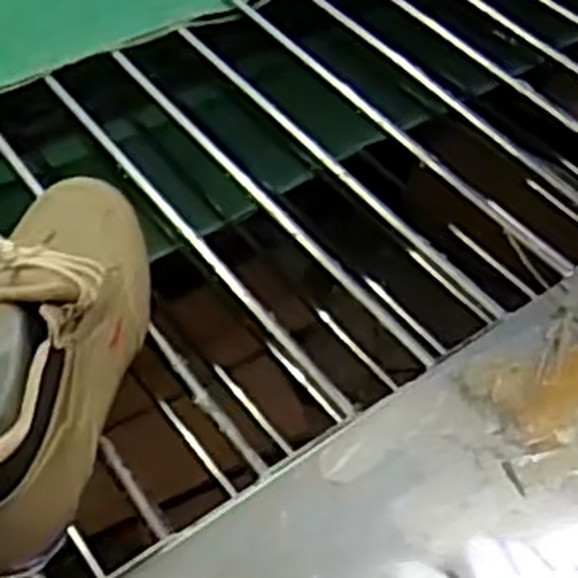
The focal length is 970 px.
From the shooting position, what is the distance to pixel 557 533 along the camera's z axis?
54.3 centimetres

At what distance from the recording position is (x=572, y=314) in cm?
63.8

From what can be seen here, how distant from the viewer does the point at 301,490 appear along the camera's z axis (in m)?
0.567

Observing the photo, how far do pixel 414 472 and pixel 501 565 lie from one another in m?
0.114

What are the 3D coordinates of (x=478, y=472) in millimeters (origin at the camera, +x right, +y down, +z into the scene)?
(112, 108, 568)

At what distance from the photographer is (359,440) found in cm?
59.0

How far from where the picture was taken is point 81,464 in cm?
57.6

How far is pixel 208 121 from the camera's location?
137.3 cm

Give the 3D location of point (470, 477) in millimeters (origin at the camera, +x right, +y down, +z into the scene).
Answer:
(107, 110, 566)

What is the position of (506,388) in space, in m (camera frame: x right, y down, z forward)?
(0.138, 0.063, 0.607)

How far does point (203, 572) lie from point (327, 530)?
71 millimetres

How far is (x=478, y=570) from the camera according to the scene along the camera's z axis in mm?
458

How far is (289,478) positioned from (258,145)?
0.811 meters

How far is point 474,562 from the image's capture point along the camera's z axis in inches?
18.12

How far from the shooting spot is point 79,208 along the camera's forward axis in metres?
0.675

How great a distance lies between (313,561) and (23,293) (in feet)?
0.705
